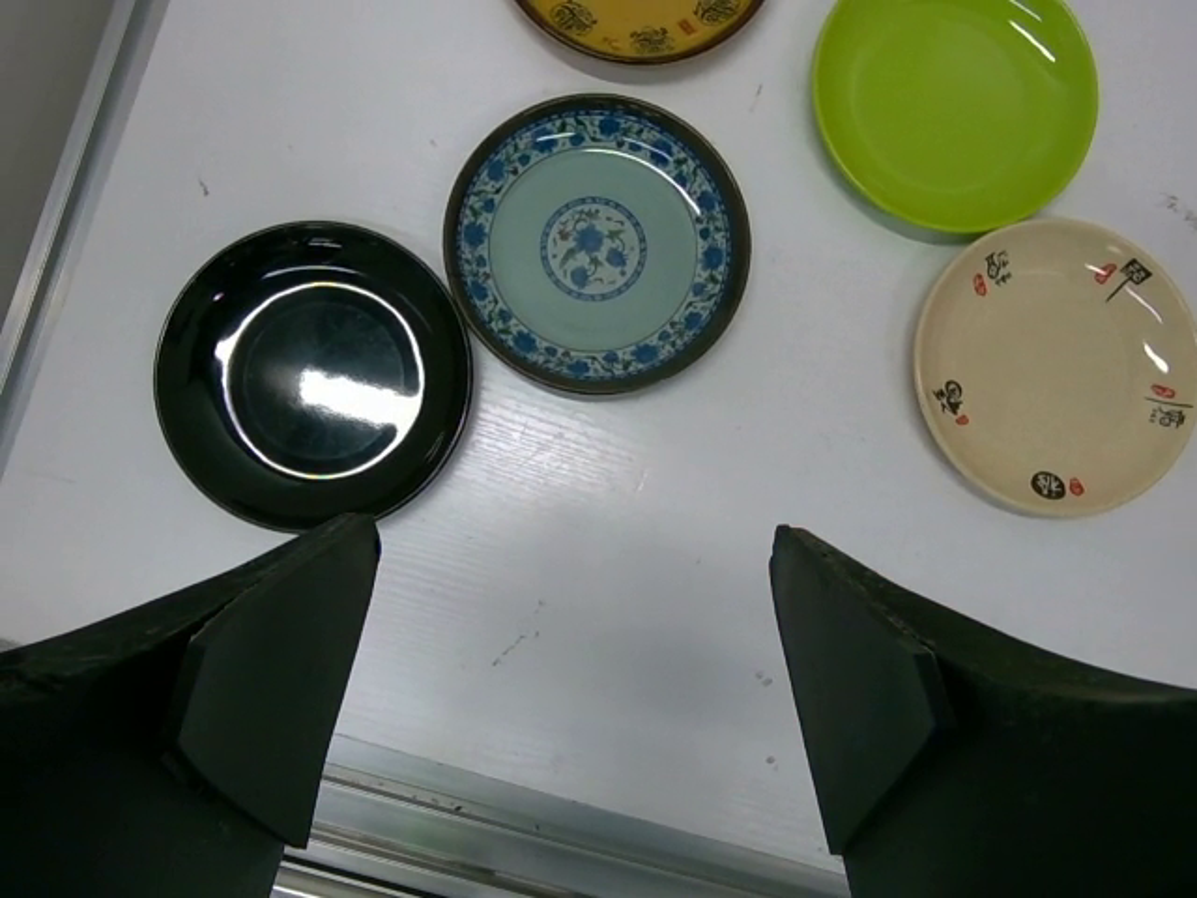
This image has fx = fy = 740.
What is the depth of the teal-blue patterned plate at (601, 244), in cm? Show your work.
True span ≈ 15.0 cm
Edges: (446, 245), (749, 245)
Span in the image = 749 − 446 = 303 px
Distance from the camera = focal length × true span ÷ span in the image = 740 × 15.0 ÷ 303 = 36.6 cm
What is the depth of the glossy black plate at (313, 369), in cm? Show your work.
True span ≈ 14.9 cm
Edges: (156, 403), (468, 345)
Span in the image = √((468 − 156)² + (403 − 345)²) = 317 px
Distance from the camera = focal length × true span ÷ span in the image = 740 × 14.9 ÷ 317 = 34.8 cm
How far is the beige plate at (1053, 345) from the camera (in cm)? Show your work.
True span ≈ 15.5 cm
Edges: (1055, 219), (1055, 515)
Span in the image = 515 − 219 = 296 px
Distance from the camera = focal length × true span ÷ span in the image = 740 × 15.5 ÷ 296 = 38.8 cm
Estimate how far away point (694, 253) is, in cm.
37.4
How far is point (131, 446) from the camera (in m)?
0.36
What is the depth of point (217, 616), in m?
0.09
